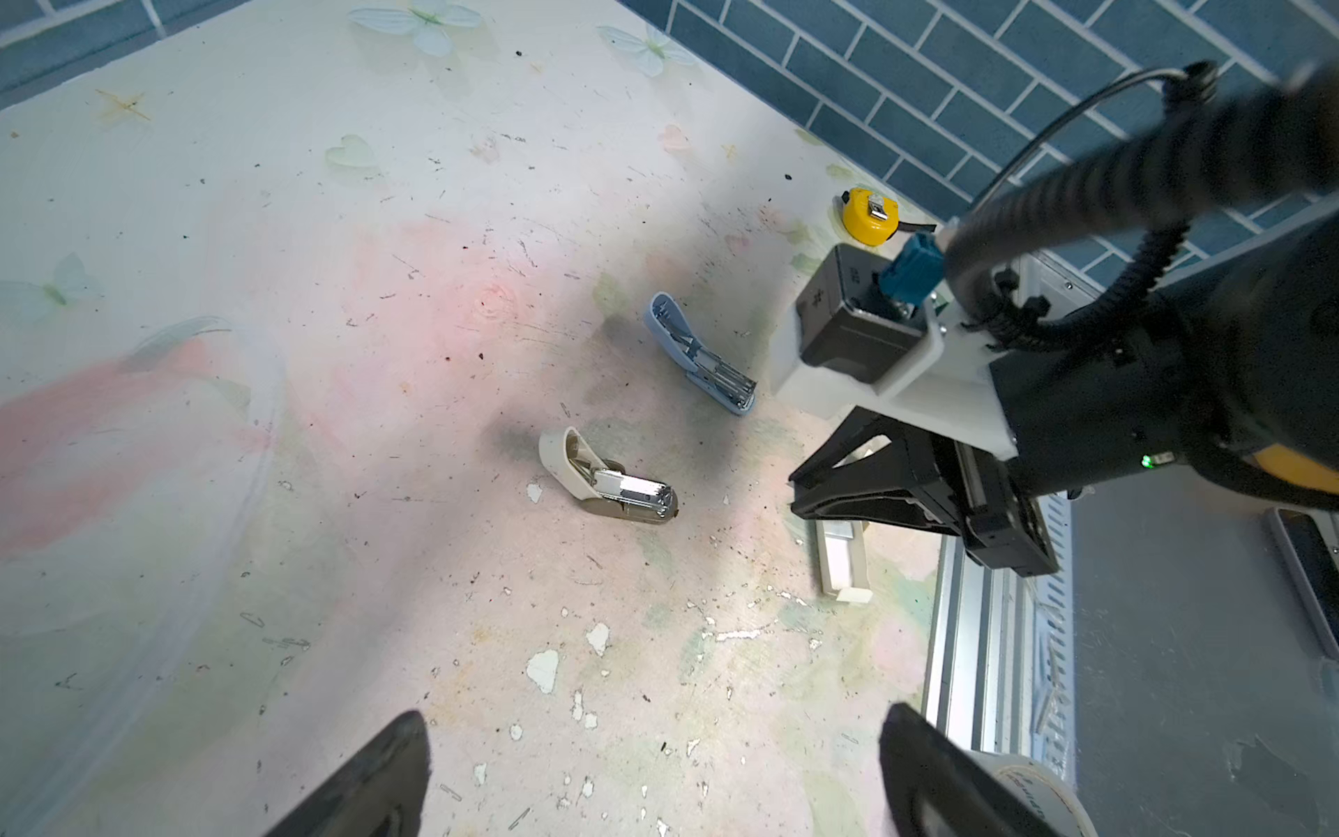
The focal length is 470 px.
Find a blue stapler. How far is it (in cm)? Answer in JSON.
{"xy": [699, 354], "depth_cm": 36.7}
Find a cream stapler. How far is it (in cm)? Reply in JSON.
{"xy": [609, 485], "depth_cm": 30.1}
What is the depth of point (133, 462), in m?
0.249
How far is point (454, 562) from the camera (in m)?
0.276
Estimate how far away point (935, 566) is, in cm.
38.0
